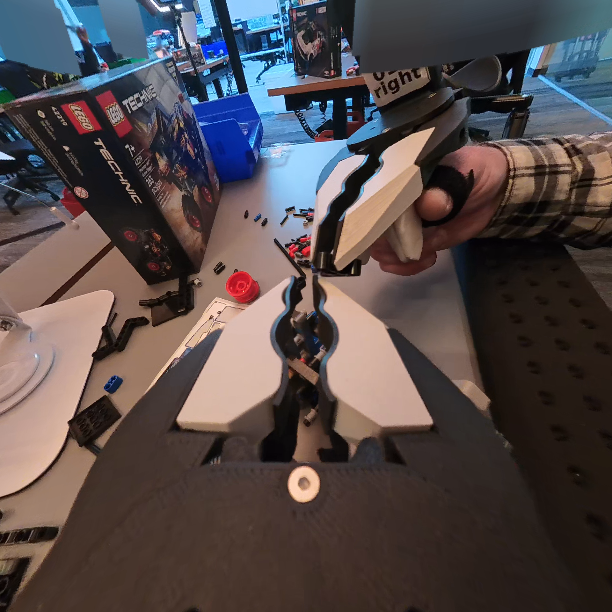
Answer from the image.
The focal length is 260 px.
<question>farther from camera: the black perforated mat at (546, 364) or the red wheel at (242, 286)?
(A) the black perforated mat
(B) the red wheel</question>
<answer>B</answer>
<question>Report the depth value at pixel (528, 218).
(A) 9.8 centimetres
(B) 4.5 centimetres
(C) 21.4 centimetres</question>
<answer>C</answer>
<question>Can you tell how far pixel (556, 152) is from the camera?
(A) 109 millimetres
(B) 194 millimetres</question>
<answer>B</answer>
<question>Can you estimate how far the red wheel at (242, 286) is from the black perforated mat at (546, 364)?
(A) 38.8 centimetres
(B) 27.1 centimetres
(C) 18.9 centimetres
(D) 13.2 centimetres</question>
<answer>B</answer>
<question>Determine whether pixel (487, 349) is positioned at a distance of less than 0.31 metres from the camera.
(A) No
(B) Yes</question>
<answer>B</answer>
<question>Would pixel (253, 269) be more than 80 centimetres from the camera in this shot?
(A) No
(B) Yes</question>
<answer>A</answer>
